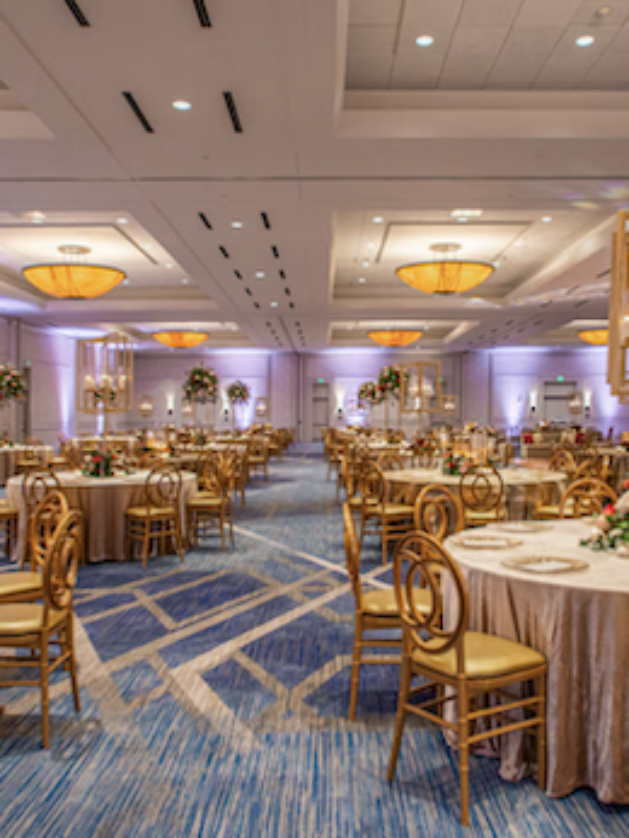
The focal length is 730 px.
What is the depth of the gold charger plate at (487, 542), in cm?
356.8
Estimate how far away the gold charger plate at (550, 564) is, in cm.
304.1
